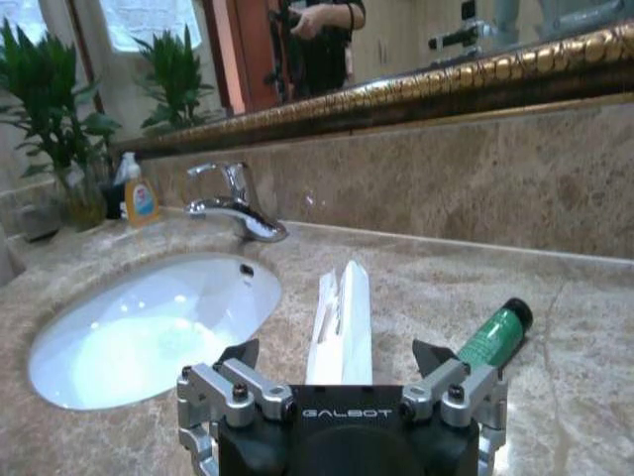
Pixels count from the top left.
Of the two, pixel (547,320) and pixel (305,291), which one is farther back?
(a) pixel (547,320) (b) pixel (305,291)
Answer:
(b) pixel (305,291)
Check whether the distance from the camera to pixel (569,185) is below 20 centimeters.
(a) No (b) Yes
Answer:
(a) No
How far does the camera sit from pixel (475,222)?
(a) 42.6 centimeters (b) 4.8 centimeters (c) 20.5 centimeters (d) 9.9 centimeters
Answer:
(a) 42.6 centimeters
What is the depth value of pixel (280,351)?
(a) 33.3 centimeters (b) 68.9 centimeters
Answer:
(a) 33.3 centimeters
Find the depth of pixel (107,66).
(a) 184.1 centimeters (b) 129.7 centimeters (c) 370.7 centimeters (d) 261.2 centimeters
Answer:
(b) 129.7 centimeters
